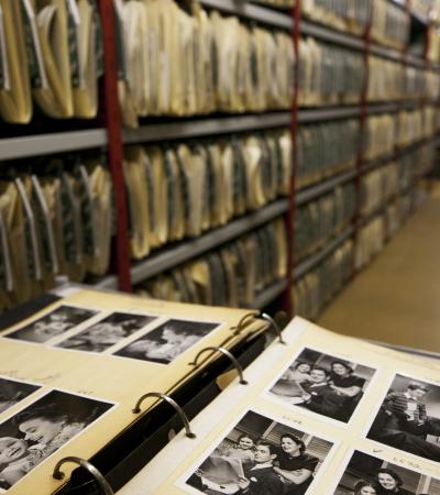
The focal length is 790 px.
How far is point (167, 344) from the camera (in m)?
0.52
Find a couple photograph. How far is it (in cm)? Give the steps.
Position in the image: (167, 341)
Opposite edges: (114, 354), (219, 323)
Span in the image = √((219 - 114)² + (354 - 323)²) = 109 px
Actual span ≈ 7.2 cm
Depth = focal length · actual span / span in the image = 790 · 7.2 / 109 = 52.2 cm
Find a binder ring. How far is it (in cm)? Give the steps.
Position in the image: (172, 404)
Opposite edges: (143, 395), (195, 435)
Span in the image = √((195 - 143)² + (435 - 395)²) = 66 px
Actual span ≈ 3.7 cm
Depth = focal length · actual span / span in the image = 790 · 3.7 / 66 = 44.3 cm
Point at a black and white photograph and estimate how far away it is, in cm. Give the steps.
Position in the image: (323, 384)
Opposite edges: (276, 382), (366, 386)
Span in the image = √((366 - 276)² + (386 - 382)²) = 90 px
Actual span ≈ 5.6 cm
Depth = focal length · actual span / span in the image = 790 · 5.6 / 90 = 49.2 cm
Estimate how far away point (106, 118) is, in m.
0.76
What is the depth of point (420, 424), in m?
0.47
